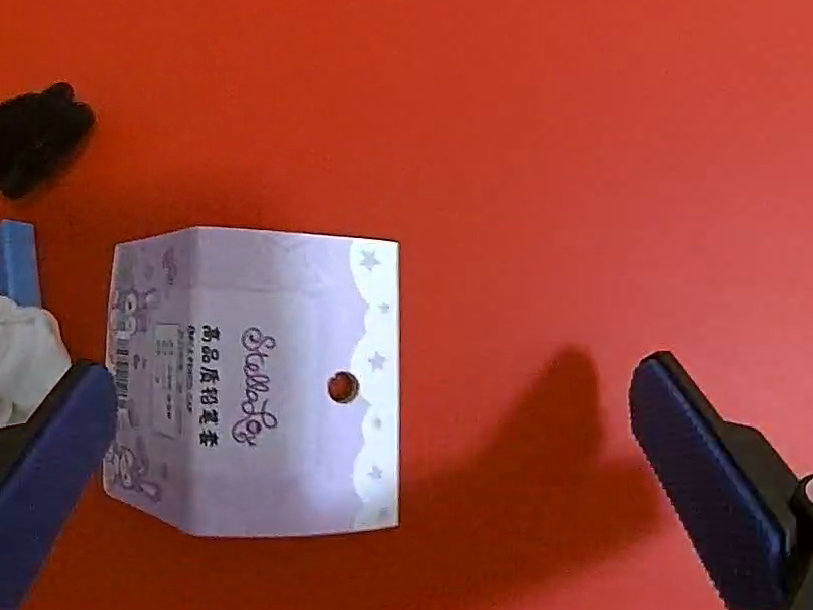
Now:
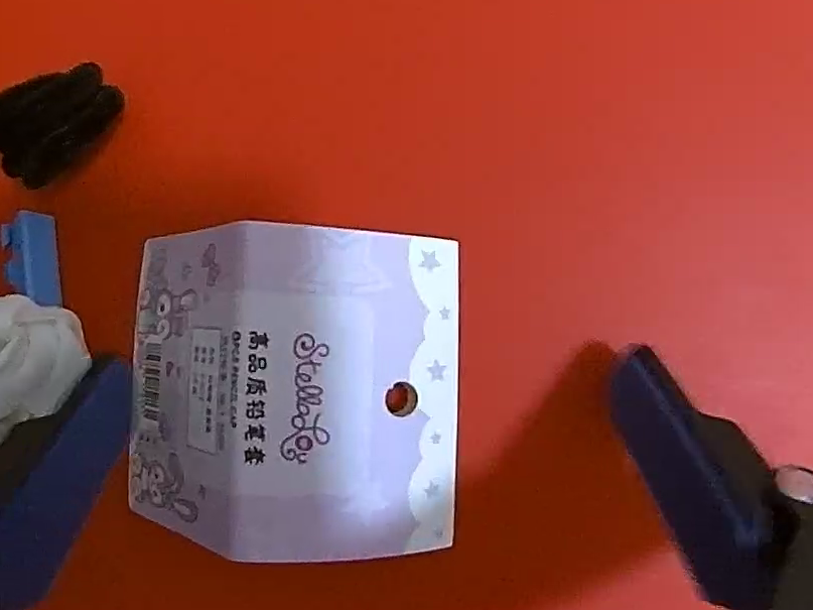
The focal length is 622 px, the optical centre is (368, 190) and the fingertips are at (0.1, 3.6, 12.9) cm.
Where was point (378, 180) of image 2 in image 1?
[324, 186]
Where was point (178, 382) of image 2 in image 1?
[144, 373]
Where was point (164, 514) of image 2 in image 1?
[133, 495]
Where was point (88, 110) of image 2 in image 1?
[61, 126]
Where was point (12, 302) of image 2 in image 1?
out of view
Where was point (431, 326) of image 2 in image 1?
[371, 320]
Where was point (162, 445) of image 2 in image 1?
[131, 431]
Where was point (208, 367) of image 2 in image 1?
[168, 359]
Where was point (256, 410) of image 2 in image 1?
[210, 397]
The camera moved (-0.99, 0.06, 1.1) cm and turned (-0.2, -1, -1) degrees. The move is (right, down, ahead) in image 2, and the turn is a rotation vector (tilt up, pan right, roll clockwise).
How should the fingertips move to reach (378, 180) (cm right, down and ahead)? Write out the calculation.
Same point in image 1: (324, 186)
Lens distortion: small
Corrected for the turn = (324, 186) rotated by (0.2, 1, 1) degrees = (335, 183)
Shift in x = 335 − 378 = -43 px
Pixels from centre = 335 − 368 = -33 px
Depth = (focal length × move right − pixels from centre × move ahead) / shift = (622 × (-0.99) − (-33) × 1.1) / (-43) = (-615.78 − (-36.3)) / (-43) = -579.48 / (-43) = 13.5 cm
Right of the camera = (x − centre x) × depth / focal length = (378 − 368) × 13.5 / 622 = 0.2 cm
Down from the camera = (y − centre y) × depth / focal length = (180 − 190) × 13.5 / 622 = -0.2 cm
From the fingertips = (right, down, depth) − fingertips = (0.2, -0.2, 13.5) − (0.1, 3.6, 12.9) = (0.1, -3.8, 0.6) cm
Between the fingers? no
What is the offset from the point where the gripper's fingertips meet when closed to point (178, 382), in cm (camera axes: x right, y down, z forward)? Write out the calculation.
Same point in image 1: (144, 373)
Lens distortion: too large to triangulate
Depth ≈ 11.9 cm
Right of the camera ≈ -3.9 cm
Down from the camera ≈ 3.9 cm
From the fingertips = (right, down, depth) − fingertips = (-3.9, 3.9, 11.9) − (0.1, 3.6, 12.9) = (-4.0, 0.3, -1.0) cm
Between the fingers? maybe
